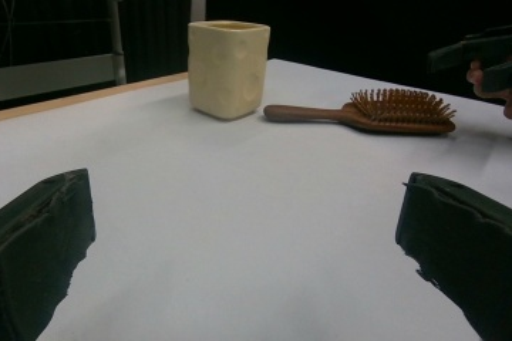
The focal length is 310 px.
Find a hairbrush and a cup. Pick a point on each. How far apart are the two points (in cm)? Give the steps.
Hairbrush: at (384, 110), depth: about 38.5 cm
Cup: at (228, 43), depth: about 34.6 cm
Difference in the image plane: about 20.9 cm
Depth difference = 38.5 - 34.6 = 3.9 cm
Distance = sqrt(difference in the image plane^2 + depth difference^2) = sqrt(20.9^2 + 3.9^2) = 21.3 cm
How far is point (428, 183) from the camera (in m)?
0.078
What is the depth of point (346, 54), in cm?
113.5
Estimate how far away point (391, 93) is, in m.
0.417
